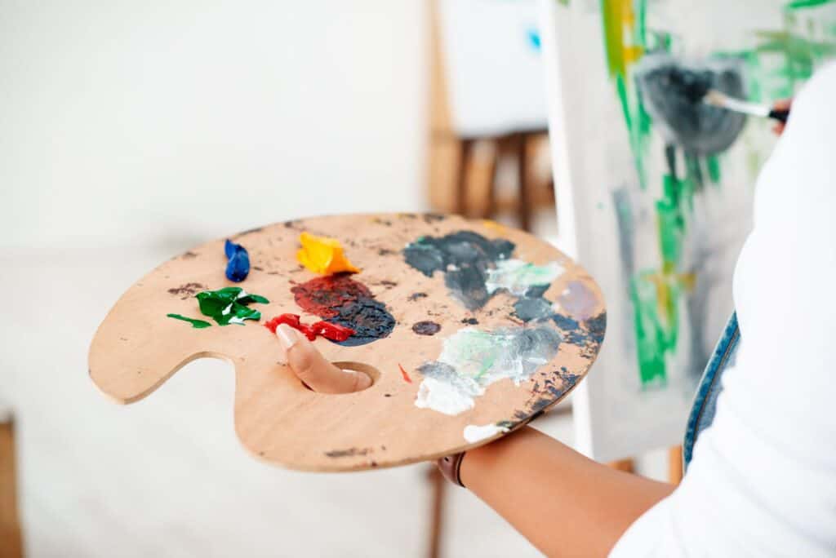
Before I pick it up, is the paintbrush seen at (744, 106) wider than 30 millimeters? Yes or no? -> no
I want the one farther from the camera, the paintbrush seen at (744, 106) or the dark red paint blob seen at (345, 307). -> paintbrush
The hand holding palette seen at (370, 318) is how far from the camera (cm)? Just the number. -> 83.8
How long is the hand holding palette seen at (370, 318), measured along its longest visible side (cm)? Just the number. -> 37.1
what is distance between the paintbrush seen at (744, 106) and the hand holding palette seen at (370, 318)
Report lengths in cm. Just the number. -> 44.3
